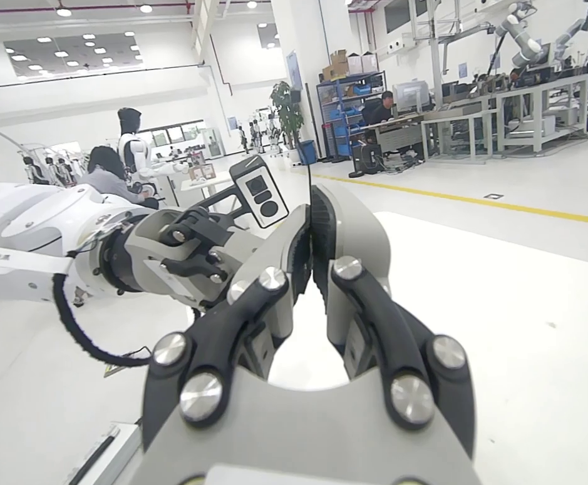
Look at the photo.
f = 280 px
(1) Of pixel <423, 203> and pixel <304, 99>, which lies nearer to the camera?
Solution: Pixel <423, 203>.
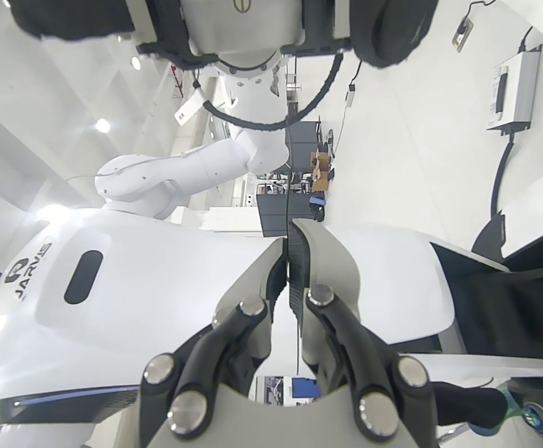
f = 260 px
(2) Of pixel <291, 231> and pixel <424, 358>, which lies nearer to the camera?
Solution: Pixel <291, 231>.
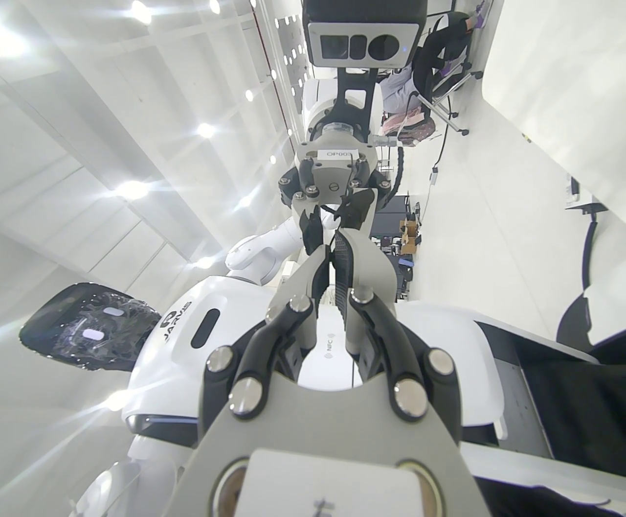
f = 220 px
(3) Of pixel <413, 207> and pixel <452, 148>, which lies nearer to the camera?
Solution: Pixel <452, 148>.
